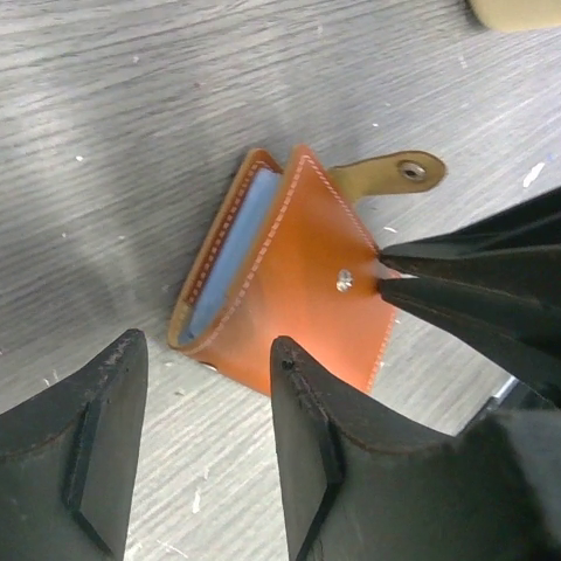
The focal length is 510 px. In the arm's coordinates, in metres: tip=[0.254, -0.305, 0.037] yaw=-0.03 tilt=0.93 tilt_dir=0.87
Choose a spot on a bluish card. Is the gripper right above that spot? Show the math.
Bluish card: at (224, 250)
Where the gripper would land: (190, 338)
Error right in the image ≈ 0.016 m
Error up in the image ≈ 0.025 m
Image right, in the arm's axes = (cos(yaw), sin(yaw)) = (cos(-0.03), sin(-0.03)) = (1.000, -0.030)
Image up, in the arm's axes = (-sin(yaw), cos(yaw)) = (0.030, 1.000)
Move = error right × image right + error up × image up = 0.016 × (1.000, -0.030) + 0.025 × (0.030, 1.000) = (0.017, 0.025) m
Goal = tip + move = (0.254, -0.305) + (0.017, 0.025) = (0.271, -0.280) m
Distance to move = √(0.017² + 0.025²) = 0.030 m
Lined up (within 0.02 m)? 0.030 ≥ 0.02, so no
